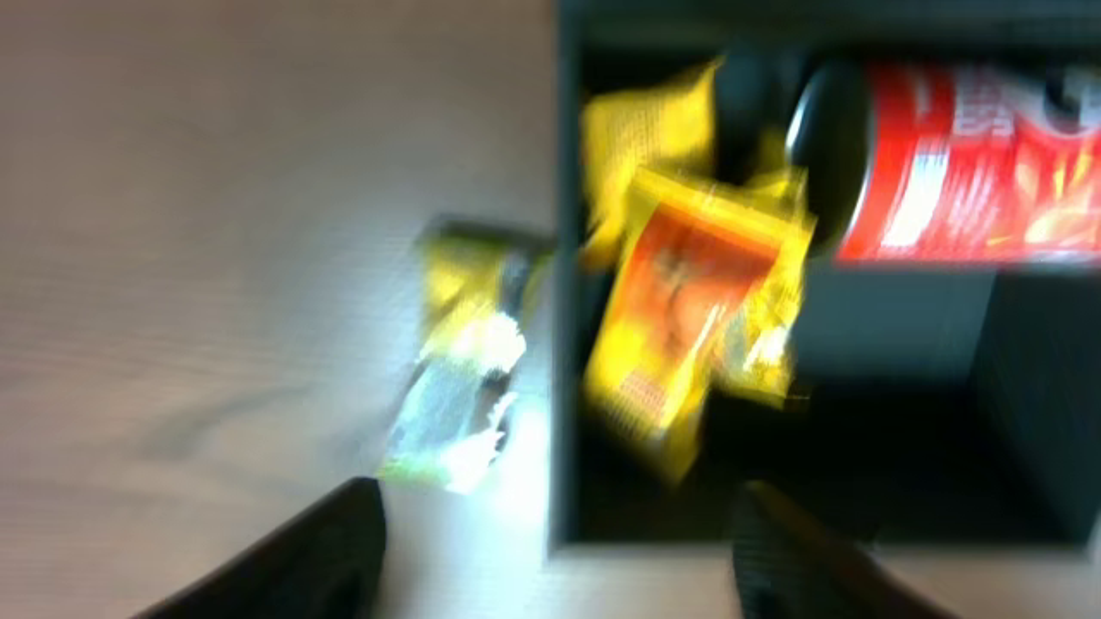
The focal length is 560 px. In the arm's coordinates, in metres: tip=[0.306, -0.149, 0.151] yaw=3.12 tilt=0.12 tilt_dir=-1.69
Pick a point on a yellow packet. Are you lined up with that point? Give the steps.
Yellow packet: at (706, 238)
Going straight down, the gripper lands at: (548, 267)
Gap right in the picture ≈ 0.054 m
Gap up in the picture ≈ 0.024 m
Picture right, in the arm's axes = (cos(yaw), sin(yaw)) = (cos(3.12), sin(3.12)) = (-1.000, 0.022)
Picture up, in the arm's axes = (-sin(yaw), cos(yaw)) = (-0.022, -1.000)
Move = gap right × picture right + gap up × picture up = 0.054 × (-1.000, 0.022) + 0.024 × (-0.022, -1.000) = (-0.055, -0.023) m
Target = tip + move = (0.306, -0.149) + (-0.055, -0.023) = (0.251, -0.172) m
Length of the move = √((-0.055)² + (-0.023)²) = 0.060 m
Lined up (within 0.02 m)? 0.060 ≥ 0.02, so no
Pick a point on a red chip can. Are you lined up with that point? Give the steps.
Red chip can: at (950, 152)
Going straight down, the gripper lands at: (548, 267)
Gap right in the picture ≈ 0.116 m
Gap up in the picture ≈ 0.056 m
Picture right, in the arm's axes = (cos(yaw), sin(yaw)) = (cos(3.12), sin(3.12)) = (-1.000, 0.022)
Picture up, in the arm's axes = (-sin(yaw), cos(yaw)) = (-0.022, -1.000)
Move = gap right × picture right + gap up × picture up = 0.116 × (-1.000, 0.022) + 0.056 × (-0.022, -1.000) = (-0.117, -0.053) m
Target = tip + move = (0.306, -0.149) + (-0.117, -0.053) = (0.189, -0.202) m
Length of the move = √((-0.117)² + (-0.053)²) = 0.128 m
Lined up (within 0.02 m)? 0.128 ≥ 0.02, so no
